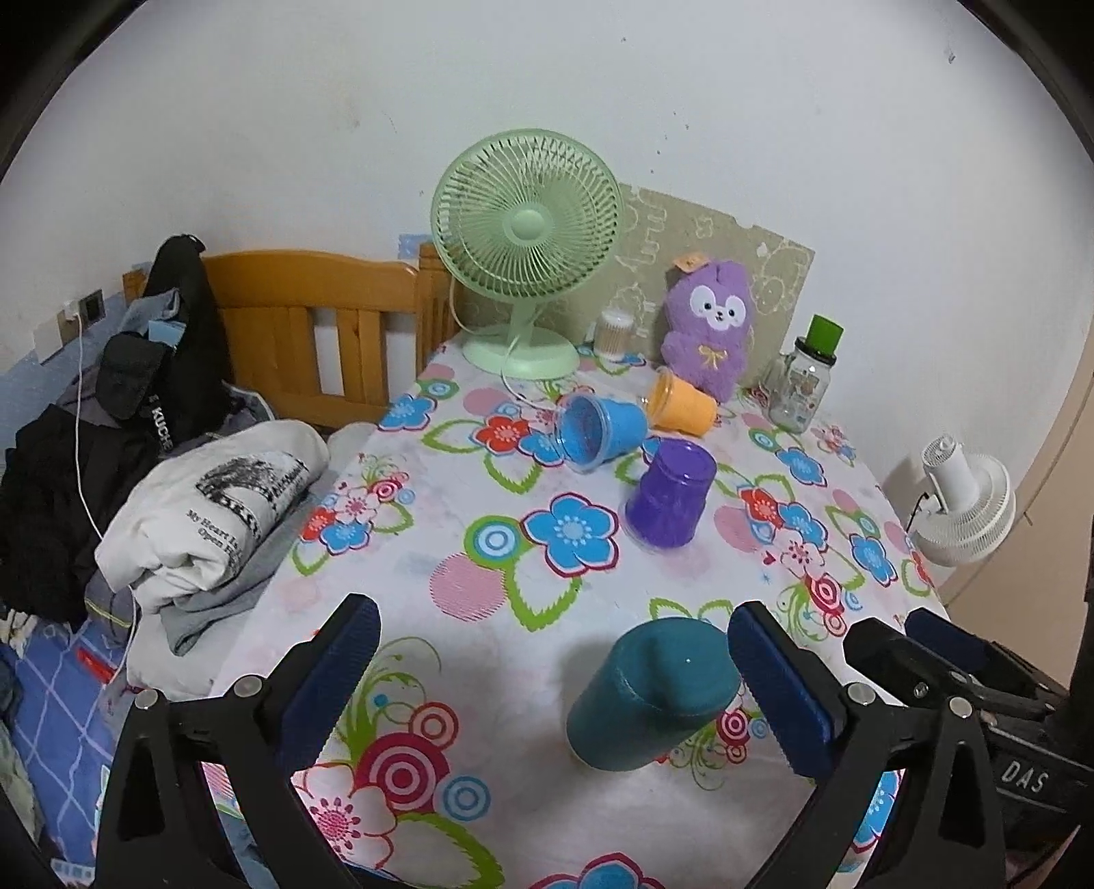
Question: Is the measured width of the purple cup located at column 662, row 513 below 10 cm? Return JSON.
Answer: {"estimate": true}

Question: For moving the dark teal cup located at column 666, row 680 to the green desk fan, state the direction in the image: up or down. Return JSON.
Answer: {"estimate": "up"}

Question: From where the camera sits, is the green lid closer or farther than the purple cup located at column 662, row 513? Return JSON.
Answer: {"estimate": "farther"}

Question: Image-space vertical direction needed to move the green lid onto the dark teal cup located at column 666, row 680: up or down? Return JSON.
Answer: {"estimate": "down"}

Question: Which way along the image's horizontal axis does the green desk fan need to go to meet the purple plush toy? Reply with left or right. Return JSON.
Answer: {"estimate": "right"}

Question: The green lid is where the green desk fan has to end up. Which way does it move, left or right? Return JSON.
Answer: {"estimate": "right"}

